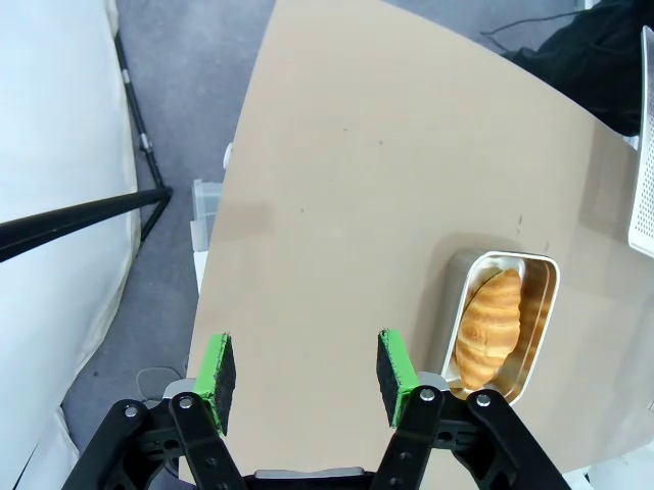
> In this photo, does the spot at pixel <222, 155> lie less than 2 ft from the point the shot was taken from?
nope
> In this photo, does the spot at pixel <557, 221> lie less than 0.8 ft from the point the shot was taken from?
nope
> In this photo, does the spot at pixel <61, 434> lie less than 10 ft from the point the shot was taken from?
yep
